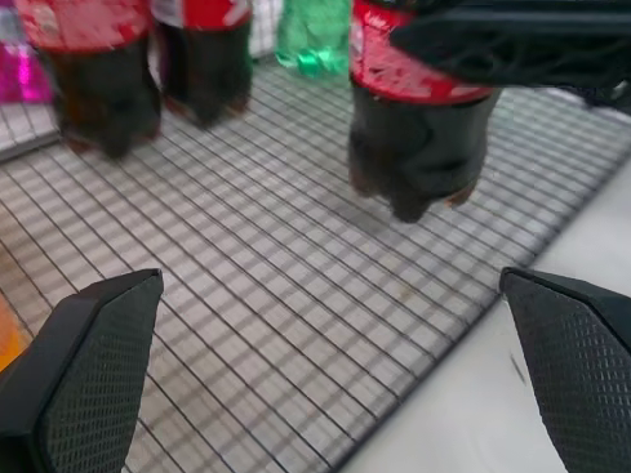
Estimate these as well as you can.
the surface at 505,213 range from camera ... 288 millimetres
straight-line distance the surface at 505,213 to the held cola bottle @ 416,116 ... 125 millimetres
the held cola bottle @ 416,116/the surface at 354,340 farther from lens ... the surface at 354,340
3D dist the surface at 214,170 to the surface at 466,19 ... 182 millimetres
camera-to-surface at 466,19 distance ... 146 millimetres
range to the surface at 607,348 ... 74 millimetres
